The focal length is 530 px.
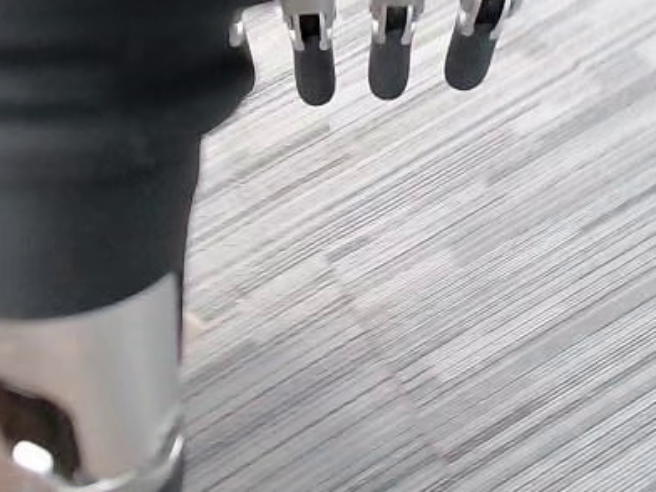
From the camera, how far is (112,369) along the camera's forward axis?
0.221 ft

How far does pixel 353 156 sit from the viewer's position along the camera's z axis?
672 mm

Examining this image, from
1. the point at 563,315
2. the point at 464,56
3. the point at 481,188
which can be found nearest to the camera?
the point at 464,56

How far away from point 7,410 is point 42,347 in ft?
0.049

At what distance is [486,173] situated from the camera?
62.9 cm

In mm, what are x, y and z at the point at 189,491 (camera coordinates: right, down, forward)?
(-140, 247, 531)

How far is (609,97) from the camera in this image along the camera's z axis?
2.113 feet

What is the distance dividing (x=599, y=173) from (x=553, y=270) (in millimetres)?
130

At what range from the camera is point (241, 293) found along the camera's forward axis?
0.616 metres

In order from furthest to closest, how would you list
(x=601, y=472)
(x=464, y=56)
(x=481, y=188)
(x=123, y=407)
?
1. (x=481, y=188)
2. (x=601, y=472)
3. (x=464, y=56)
4. (x=123, y=407)

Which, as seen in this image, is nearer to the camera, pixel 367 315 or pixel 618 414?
pixel 618 414

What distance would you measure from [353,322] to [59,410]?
516 millimetres

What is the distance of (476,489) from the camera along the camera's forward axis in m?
0.486

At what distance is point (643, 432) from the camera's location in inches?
19.04

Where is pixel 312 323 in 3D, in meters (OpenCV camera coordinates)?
(-0.018, 0.086, 0.584)

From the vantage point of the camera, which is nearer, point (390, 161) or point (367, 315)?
point (367, 315)

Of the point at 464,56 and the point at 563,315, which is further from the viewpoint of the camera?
the point at 563,315

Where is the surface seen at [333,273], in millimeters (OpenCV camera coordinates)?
(6, 32, 606)

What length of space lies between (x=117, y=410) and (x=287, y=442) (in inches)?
19.46

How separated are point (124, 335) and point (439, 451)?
49.2cm

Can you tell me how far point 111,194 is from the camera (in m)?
0.057

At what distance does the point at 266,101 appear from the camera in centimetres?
74.0
